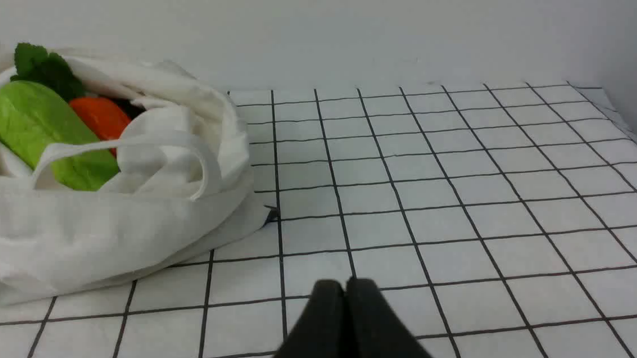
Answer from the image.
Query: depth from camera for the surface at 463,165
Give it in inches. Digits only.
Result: 17.6
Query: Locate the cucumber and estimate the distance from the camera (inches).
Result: 34,129, 12.1 inches
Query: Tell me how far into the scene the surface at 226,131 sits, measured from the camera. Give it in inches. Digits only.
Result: 13.5
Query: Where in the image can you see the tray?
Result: not in the image
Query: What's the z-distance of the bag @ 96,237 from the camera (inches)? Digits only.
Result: 10.6
